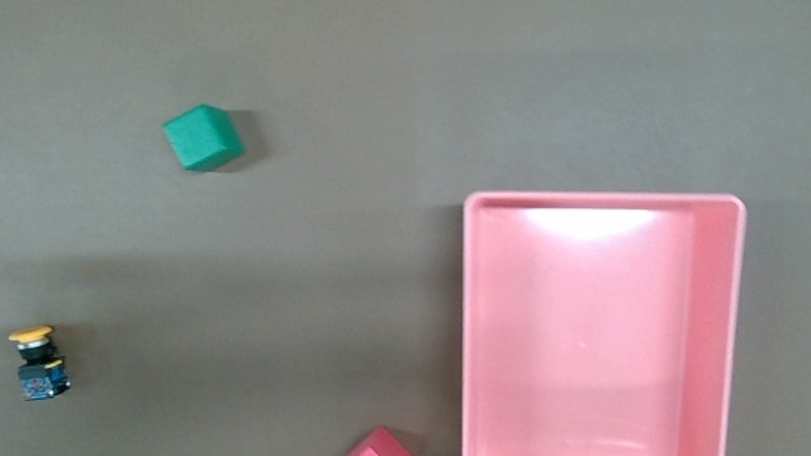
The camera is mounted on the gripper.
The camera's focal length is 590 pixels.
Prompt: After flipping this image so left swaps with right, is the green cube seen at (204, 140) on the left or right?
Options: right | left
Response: right

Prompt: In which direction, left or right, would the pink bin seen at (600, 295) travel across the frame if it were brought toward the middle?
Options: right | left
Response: left

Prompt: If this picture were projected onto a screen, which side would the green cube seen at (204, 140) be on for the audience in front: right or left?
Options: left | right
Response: left

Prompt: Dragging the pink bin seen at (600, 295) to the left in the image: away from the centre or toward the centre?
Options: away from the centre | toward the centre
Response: toward the centre

